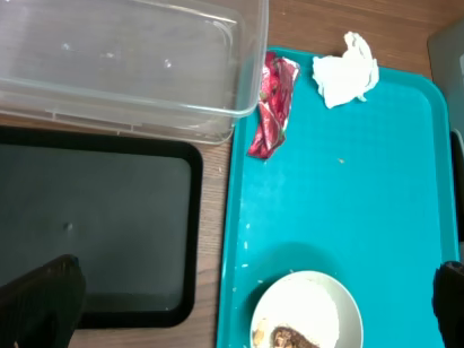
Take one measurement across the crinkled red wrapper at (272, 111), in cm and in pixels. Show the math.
True span: about 12.9 cm
Edges: (263, 159), (283, 58)
Span in the image = sqrt((283 - 263)^2 + (159 - 58)^2) = 103 px
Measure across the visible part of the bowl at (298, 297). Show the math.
True span: about 11.0 cm
Edges: (255, 309), (358, 309)
Span in the image = 358 - 255 = 103 px
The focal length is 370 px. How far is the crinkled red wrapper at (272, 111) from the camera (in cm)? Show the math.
Depth = focal length * true span / span in the image = 370 * 12.9 / 103 = 46.3 cm
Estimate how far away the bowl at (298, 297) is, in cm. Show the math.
Depth = focal length * true span / span in the image = 370 * 11.0 / 103 = 39.5 cm
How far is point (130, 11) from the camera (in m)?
0.460
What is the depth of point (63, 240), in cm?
37.7
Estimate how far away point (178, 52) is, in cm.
46.2
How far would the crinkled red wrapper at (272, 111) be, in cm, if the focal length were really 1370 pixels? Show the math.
Depth = focal length * true span / span in the image = 1370 * 12.9 / 103 = 171.6 cm
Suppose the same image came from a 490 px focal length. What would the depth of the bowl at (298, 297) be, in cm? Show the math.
Depth = focal length * true span / span in the image = 490 * 11.0 / 103 = 52.3 cm
